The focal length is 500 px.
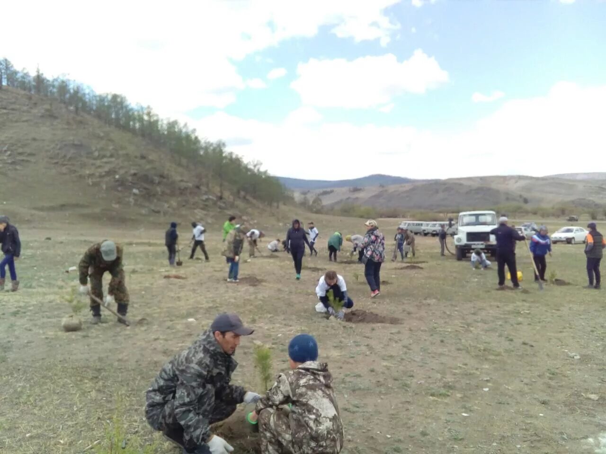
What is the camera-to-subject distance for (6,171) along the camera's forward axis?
138ft

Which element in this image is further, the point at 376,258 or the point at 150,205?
the point at 150,205

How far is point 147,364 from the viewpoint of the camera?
20.0 feet

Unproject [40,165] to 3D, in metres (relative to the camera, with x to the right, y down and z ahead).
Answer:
(-24.00, -5.65, 45.53)

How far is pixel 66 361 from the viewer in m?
6.19

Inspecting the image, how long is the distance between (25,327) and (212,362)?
18.6 ft

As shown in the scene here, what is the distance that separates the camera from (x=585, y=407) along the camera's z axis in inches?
205

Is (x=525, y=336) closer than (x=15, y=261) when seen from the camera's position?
Yes

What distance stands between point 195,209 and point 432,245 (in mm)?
24050

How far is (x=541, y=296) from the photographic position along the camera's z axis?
37.9 ft

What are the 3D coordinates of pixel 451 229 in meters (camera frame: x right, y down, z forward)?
(11.33, 0.20, 37.91)

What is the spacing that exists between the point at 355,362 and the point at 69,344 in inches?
156

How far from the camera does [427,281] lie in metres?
14.0

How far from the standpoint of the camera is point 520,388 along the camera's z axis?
574cm

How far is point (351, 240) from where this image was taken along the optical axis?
20641mm

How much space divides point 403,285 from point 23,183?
37.9 metres

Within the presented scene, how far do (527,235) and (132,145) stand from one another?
145ft

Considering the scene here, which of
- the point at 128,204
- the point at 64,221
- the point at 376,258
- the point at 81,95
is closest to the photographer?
the point at 376,258

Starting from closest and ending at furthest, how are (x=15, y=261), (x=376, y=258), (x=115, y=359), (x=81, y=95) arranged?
(x=115, y=359)
(x=376, y=258)
(x=15, y=261)
(x=81, y=95)

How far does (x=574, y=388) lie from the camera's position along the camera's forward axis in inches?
226

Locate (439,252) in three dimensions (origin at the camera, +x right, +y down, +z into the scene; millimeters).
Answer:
(7033, 1304, 25641)

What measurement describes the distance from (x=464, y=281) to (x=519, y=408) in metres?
9.32

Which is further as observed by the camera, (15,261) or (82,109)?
(82,109)
